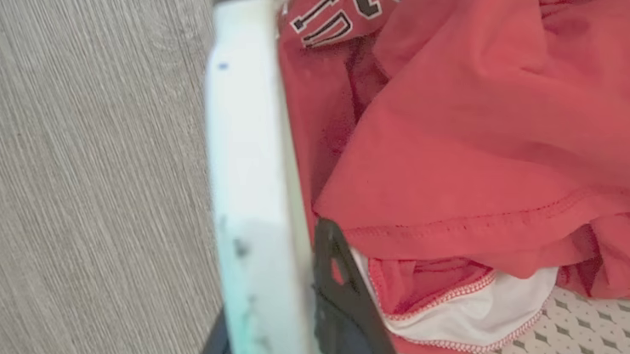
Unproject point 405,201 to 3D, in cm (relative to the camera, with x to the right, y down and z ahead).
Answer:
(3.3, 0.9, 15.3)

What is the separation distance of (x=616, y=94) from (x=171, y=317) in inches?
11.01

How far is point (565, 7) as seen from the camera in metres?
0.159

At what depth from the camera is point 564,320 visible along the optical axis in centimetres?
19.4

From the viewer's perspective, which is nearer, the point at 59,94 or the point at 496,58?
the point at 496,58

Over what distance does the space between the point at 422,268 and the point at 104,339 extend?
0.763ft

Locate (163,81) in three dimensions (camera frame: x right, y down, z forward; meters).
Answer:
(-0.098, -0.062, 0.267)

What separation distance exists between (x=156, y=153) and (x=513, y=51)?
22.1cm

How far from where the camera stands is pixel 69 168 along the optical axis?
26.5 centimetres

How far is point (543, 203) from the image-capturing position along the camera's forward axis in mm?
151

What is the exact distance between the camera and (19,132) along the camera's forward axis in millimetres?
259

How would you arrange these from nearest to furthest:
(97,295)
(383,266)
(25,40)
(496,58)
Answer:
(496,58) < (383,266) < (25,40) < (97,295)

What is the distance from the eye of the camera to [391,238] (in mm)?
159

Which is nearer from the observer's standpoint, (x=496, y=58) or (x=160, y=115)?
(x=496, y=58)

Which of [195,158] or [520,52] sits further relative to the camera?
[195,158]

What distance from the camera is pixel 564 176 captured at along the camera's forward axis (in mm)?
147

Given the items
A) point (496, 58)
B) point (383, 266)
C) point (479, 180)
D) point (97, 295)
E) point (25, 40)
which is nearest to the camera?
point (496, 58)

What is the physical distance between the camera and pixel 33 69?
10.07 inches

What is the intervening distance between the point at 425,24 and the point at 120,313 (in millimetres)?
265

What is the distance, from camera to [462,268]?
0.176 metres

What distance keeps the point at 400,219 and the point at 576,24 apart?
3.80 inches

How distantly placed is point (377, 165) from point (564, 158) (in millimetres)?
63

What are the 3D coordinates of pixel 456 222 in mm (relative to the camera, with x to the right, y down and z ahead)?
(52, 17, 154)
